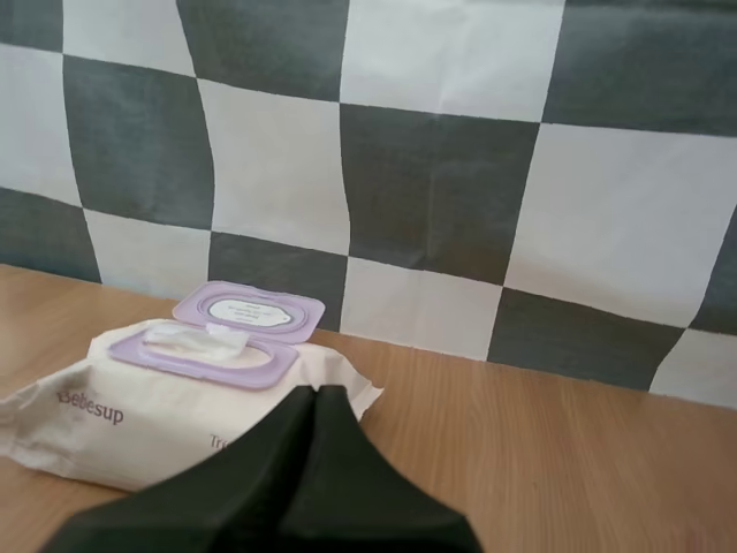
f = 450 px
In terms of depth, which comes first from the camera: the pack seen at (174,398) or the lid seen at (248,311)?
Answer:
the pack
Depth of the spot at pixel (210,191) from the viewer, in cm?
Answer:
46.7 centimetres
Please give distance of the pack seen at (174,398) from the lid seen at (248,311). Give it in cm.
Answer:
11.8 centimetres
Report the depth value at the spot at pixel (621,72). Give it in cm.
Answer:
31.3 centimetres
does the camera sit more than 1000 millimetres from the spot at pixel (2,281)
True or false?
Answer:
false
